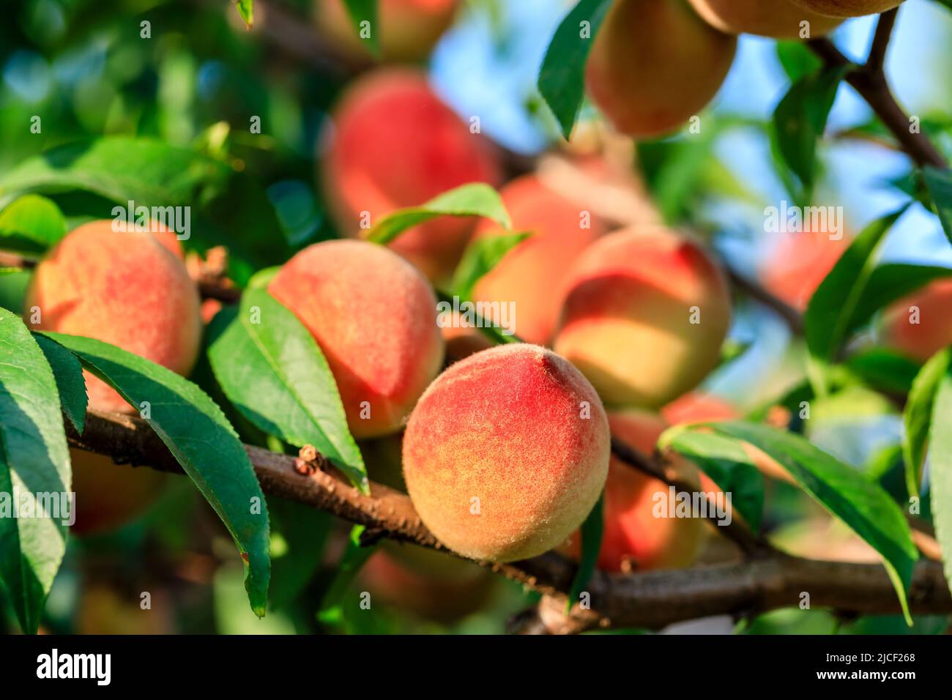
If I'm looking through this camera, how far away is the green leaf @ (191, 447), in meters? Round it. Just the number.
0.53
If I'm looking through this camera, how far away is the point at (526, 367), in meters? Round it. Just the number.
0.54
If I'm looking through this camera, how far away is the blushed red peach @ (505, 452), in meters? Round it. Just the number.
0.54
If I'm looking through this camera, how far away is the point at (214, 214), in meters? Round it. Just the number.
0.70
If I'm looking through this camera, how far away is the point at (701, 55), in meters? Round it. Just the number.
0.66
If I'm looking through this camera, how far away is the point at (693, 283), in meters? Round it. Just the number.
0.72
